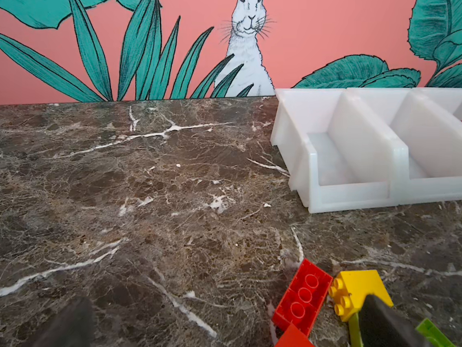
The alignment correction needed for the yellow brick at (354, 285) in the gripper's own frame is 4.8 in right and 5.2 in down.
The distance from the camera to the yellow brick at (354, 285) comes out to 10.2 in.
